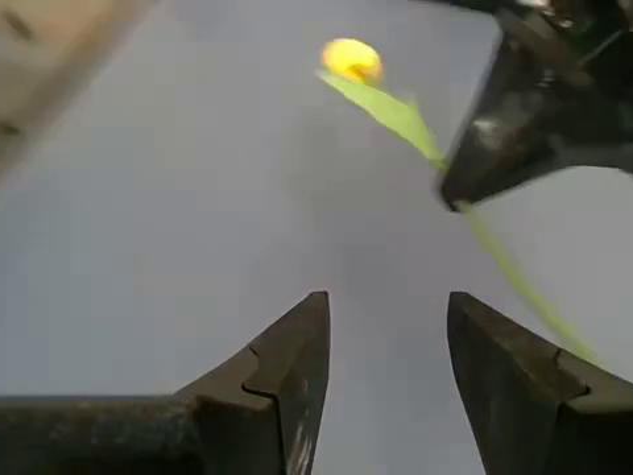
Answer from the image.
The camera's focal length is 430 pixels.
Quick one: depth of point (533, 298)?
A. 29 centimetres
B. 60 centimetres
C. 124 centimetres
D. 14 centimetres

A

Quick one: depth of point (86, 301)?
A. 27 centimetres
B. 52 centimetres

A

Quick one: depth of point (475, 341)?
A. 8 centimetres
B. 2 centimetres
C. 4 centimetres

A

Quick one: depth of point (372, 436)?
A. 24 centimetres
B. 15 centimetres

A

